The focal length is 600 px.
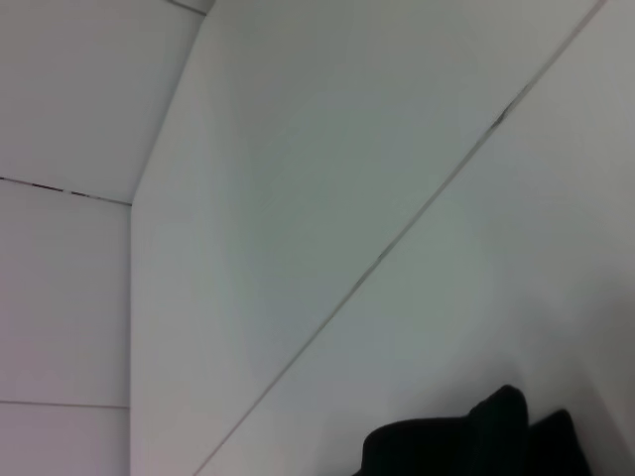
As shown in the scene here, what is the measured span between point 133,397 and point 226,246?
1.201 ft

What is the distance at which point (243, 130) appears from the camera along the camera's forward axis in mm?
658

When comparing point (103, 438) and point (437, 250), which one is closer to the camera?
point (437, 250)

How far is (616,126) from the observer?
0.250 metres

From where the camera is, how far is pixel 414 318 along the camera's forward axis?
1.133 ft

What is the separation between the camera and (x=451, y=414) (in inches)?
12.03

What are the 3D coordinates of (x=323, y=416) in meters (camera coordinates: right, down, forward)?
(0.000, 0.122, 0.414)

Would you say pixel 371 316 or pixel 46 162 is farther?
pixel 46 162

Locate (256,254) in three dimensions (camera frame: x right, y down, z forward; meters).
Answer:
(-0.064, 0.014, 0.569)

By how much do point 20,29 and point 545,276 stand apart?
81.4 centimetres

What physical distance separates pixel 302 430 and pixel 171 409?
13.08 inches

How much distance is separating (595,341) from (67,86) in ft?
2.855

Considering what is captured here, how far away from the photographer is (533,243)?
278 mm

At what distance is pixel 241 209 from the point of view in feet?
2.045

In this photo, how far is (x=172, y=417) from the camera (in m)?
0.709

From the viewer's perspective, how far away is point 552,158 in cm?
27.7

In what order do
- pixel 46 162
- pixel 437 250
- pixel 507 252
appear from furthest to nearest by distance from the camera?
pixel 46 162 > pixel 437 250 > pixel 507 252

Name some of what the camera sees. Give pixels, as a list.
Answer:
- shirt (476, 440)
